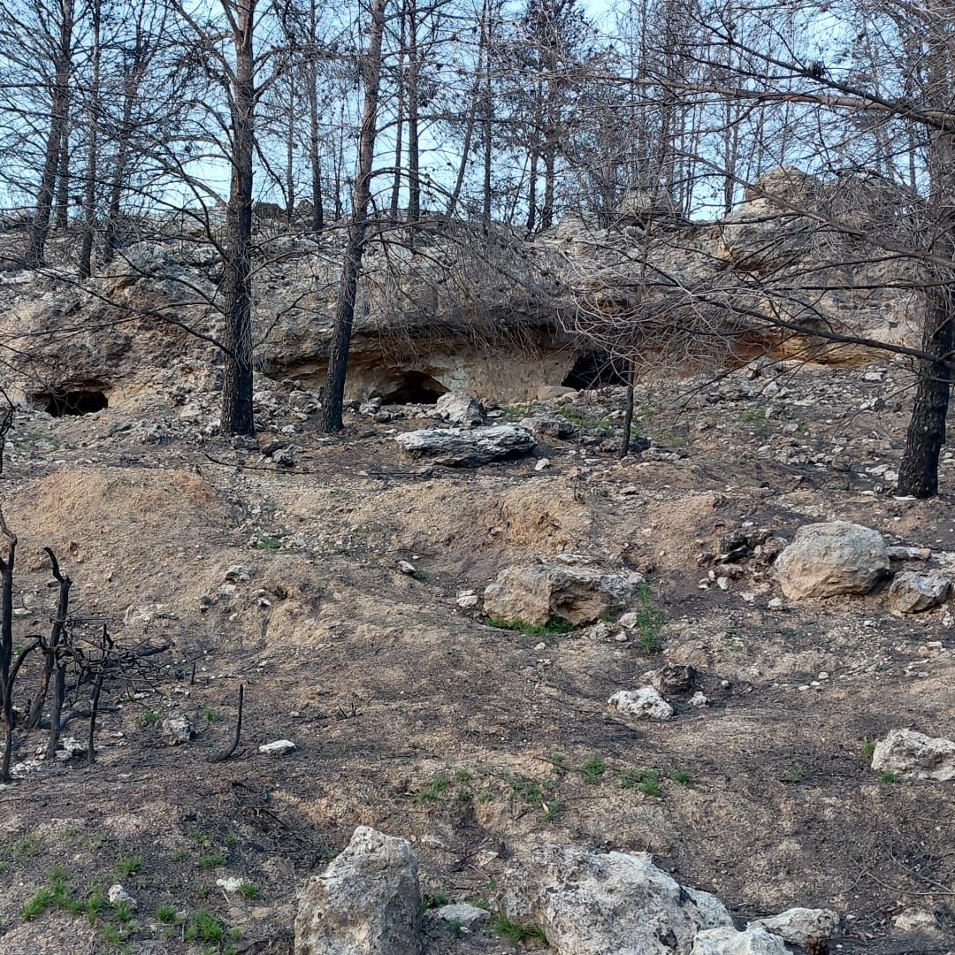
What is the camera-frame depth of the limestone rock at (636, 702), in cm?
630.5
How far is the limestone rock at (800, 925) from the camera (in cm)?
376.4
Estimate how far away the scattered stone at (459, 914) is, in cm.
403.1
